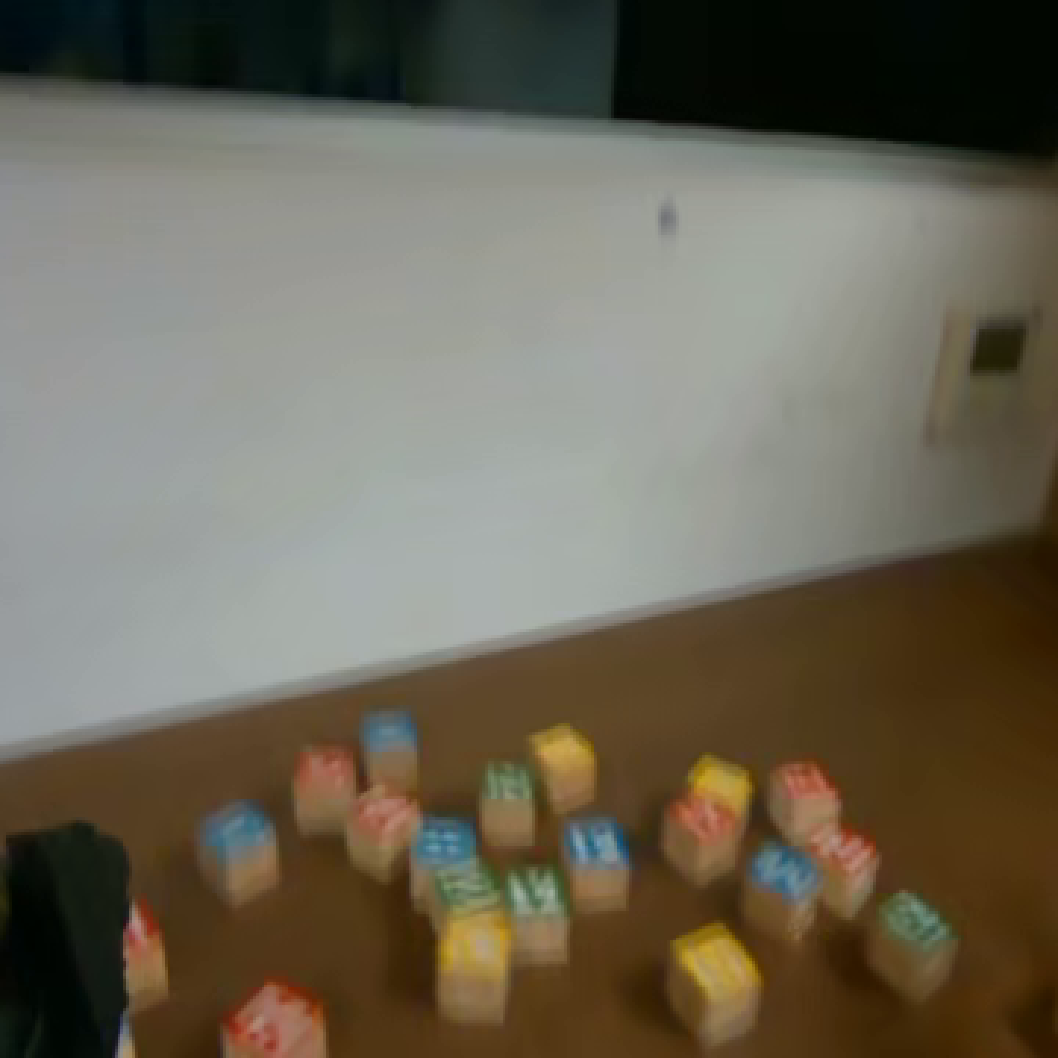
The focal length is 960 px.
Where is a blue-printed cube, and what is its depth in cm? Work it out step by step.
Location: (236, 853)
Edges: (218, 811), (261, 895)
Size in the image = √((261 - 218)² + (895 - 811)²) = 94 px
Actual size ≈ 5.0 cm
Depth = focal length · actual size / size in the image = 960 · 5.0 / 94 = 51.1 cm
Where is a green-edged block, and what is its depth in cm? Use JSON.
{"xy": [539, 883], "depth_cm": 49.0}
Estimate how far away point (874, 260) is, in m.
0.838
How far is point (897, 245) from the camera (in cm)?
84.6
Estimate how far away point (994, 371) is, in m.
0.985
